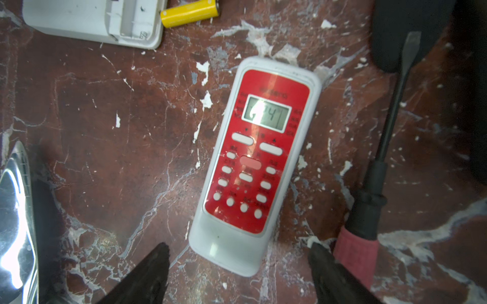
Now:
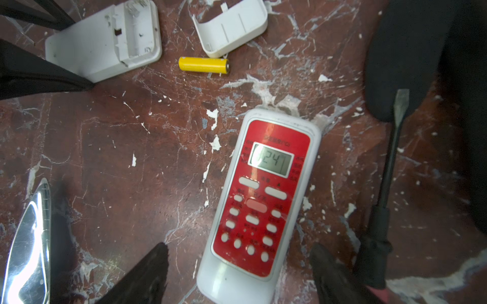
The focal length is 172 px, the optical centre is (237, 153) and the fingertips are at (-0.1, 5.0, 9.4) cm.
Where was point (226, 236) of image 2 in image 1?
[218, 195]
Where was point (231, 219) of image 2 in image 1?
[224, 177]
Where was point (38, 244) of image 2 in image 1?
[22, 212]
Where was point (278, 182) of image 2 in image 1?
[274, 137]
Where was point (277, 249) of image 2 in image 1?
[271, 206]
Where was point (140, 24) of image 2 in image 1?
out of view
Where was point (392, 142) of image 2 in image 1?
[396, 93]
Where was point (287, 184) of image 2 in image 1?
[283, 139]
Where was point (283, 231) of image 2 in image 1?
[278, 188]
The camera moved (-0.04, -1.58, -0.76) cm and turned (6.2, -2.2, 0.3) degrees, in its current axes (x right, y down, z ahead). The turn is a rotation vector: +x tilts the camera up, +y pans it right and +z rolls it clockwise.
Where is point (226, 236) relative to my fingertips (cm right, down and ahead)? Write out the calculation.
In image 1: (218, 195)
Lens distortion: small, but non-square pixels can throw off triangulation
Depth ~ 11.8 cm
Right of the camera ~ -0.8 cm
Down from the camera ~ 5.4 cm
From the fingertips = (right, down, depth) - fingertips = (-0.8, 5.4, 11.8) - (-0.1, 5.0, 9.4) = (-0.7, 0.4, 2.4) cm
Between the fingers? no
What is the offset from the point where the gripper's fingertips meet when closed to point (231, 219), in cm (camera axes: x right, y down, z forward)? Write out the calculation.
In image 1: (224, 177)
Lens distortion: small, but non-square pixels can throw off triangulation
Depth ~ 12.0 cm
Right of the camera ~ -0.4 cm
Down from the camera ~ 4.3 cm
From the fingertips = (right, down, depth) - fingertips = (-0.4, 4.3, 12.0) - (-0.1, 5.0, 9.4) = (-0.3, -0.7, 2.6) cm
Between the fingers? no
